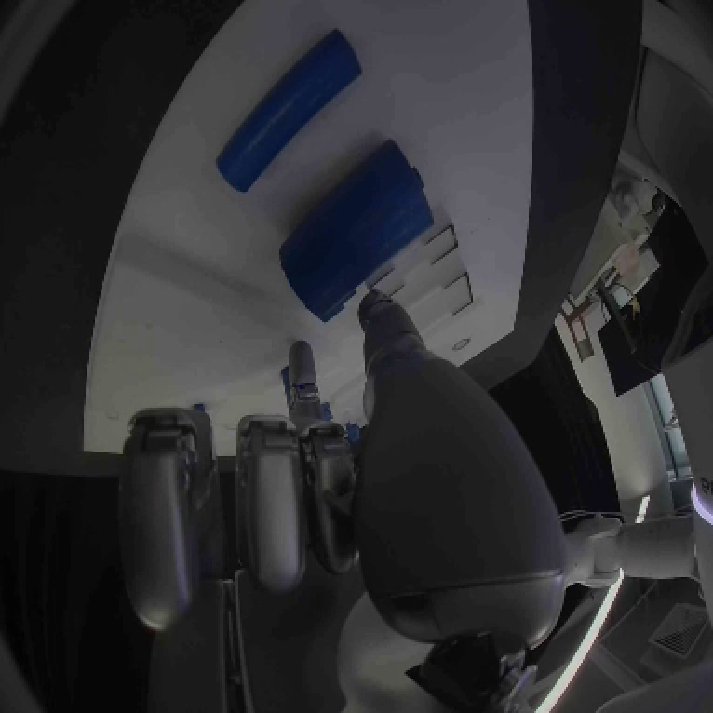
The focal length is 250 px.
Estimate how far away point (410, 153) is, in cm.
9.2
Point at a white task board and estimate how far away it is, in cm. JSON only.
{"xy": [200, 306], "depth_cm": 10.0}
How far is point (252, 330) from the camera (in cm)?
12.9
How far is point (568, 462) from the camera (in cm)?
120.2
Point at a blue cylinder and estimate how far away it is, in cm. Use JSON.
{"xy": [378, 209], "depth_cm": 8.2}
